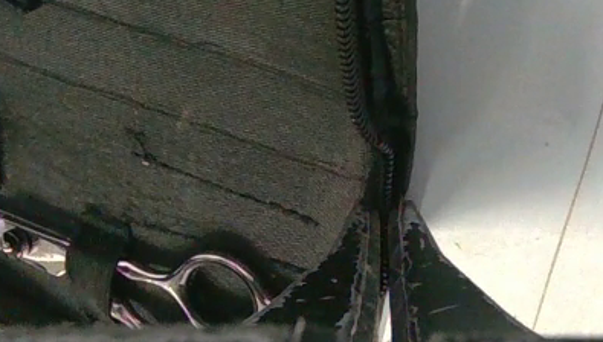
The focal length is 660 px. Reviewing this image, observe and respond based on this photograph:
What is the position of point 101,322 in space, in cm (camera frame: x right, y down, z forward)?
(-5.7, 4.4, 20.0)

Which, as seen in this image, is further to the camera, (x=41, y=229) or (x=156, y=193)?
(x=41, y=229)

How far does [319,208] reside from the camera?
15.4 cm

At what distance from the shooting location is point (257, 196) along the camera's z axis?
0.161 meters

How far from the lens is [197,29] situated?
0.150 m

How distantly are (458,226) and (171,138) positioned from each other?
7.3 centimetres

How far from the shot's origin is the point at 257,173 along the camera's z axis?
15.9cm

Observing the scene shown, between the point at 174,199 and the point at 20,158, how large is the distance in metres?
0.052

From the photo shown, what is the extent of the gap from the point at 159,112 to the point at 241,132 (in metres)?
0.024

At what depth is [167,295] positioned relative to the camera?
0.613ft

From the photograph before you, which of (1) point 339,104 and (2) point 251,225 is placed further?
(2) point 251,225

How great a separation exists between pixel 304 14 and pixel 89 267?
10.2 centimetres

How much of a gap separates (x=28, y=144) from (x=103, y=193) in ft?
0.086

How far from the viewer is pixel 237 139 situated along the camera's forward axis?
15.7 centimetres

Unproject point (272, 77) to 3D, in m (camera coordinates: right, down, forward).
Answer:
(-0.006, -0.021, 0.146)

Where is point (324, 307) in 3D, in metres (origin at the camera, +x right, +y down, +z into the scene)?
(0.003, 0.017, 0.085)

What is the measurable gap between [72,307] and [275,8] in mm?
119

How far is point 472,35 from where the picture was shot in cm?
12.6

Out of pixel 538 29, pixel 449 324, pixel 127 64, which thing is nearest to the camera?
pixel 449 324

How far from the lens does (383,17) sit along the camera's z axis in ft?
0.412

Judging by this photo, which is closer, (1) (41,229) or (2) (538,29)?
(2) (538,29)

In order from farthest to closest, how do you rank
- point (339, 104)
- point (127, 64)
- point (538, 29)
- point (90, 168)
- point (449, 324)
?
point (90, 168) → point (127, 64) → point (339, 104) → point (538, 29) → point (449, 324)

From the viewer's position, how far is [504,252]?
0.463ft
